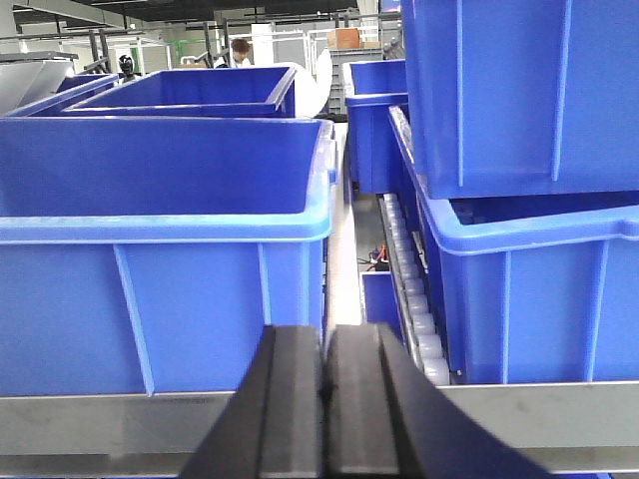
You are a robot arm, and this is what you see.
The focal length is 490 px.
blue box (x, y) ... x=161, y=200
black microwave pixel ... not in the image
